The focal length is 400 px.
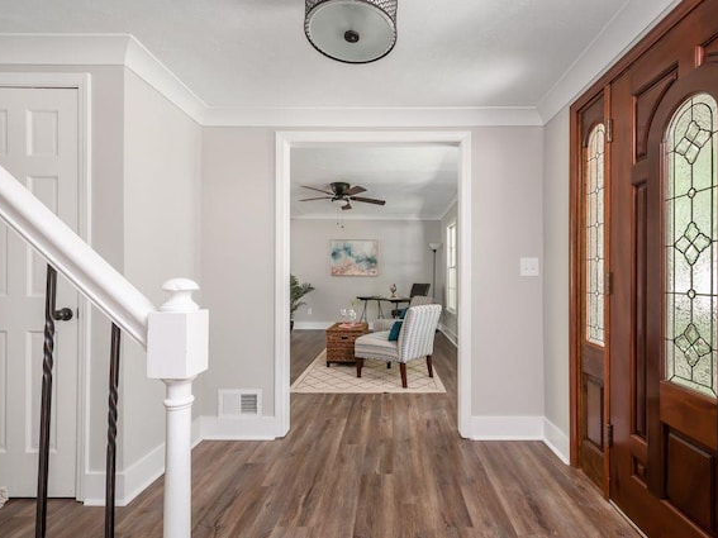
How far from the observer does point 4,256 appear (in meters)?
2.05

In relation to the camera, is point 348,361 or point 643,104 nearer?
point 643,104

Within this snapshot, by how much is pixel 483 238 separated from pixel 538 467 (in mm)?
1486

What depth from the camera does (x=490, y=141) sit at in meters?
2.82

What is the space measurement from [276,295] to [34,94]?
5.64ft

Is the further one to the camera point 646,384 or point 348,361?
point 348,361

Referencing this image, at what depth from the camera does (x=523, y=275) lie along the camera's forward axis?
2.80 m

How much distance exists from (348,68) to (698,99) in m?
1.64

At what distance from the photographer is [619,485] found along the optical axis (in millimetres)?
1915

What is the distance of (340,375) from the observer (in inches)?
178

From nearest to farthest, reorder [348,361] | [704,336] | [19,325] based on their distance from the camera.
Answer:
[704,336] < [19,325] < [348,361]

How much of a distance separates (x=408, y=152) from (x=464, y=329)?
6.71 feet

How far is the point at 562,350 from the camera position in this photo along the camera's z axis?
2508 mm

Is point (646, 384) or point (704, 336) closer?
point (704, 336)

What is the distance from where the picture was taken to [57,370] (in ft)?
6.79

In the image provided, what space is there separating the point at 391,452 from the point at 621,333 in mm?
1522

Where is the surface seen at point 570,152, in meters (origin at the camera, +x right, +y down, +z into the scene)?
(1.29, -0.71, 2.41)

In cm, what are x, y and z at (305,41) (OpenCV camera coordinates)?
(-27, -117, 204)

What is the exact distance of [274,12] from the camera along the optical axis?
182 centimetres

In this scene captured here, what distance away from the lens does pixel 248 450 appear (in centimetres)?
267

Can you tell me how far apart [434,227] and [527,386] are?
5.62 meters

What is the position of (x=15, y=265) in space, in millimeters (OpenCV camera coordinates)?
(-1733, -19, 2047)

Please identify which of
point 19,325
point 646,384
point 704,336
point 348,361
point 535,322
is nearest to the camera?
point 704,336
